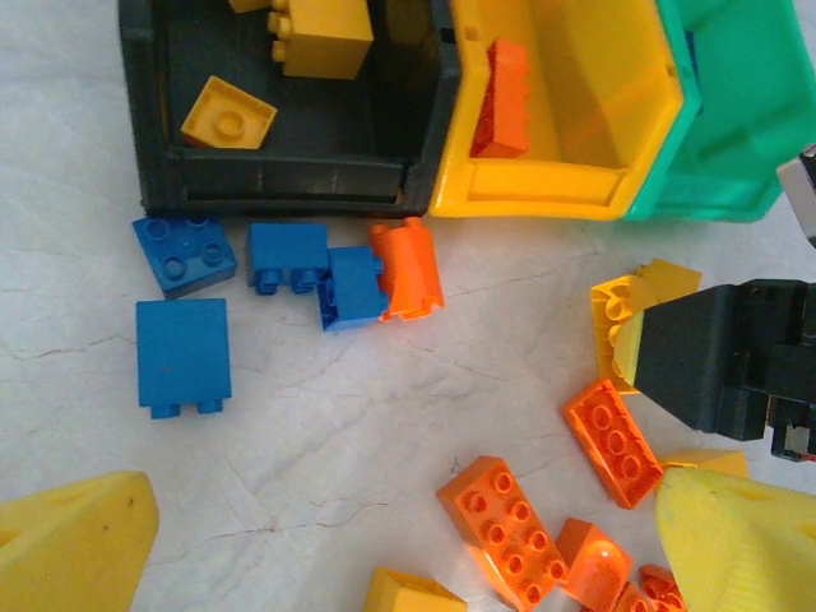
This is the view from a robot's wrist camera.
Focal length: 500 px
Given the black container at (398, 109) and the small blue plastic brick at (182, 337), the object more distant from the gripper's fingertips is the black container.
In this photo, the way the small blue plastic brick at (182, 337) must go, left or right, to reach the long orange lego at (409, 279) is right.
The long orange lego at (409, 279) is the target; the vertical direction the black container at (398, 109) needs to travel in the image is down.
